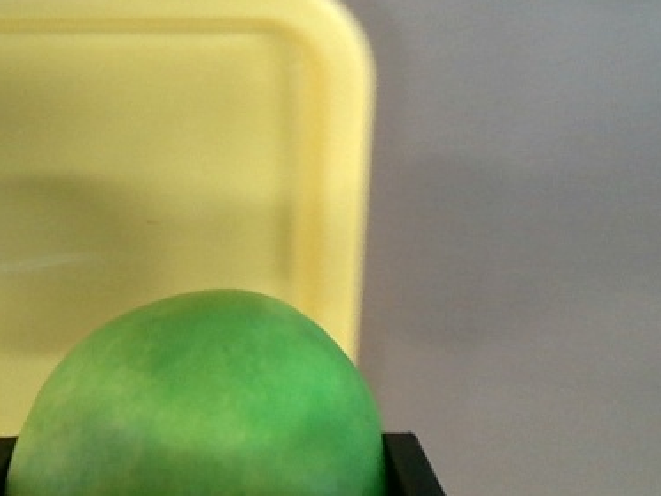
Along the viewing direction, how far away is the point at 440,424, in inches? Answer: about 13.1 inches
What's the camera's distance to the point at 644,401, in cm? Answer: about 32.8 centimetres
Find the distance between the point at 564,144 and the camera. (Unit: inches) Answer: about 10.6 inches
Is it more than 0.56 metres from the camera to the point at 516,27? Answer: nope
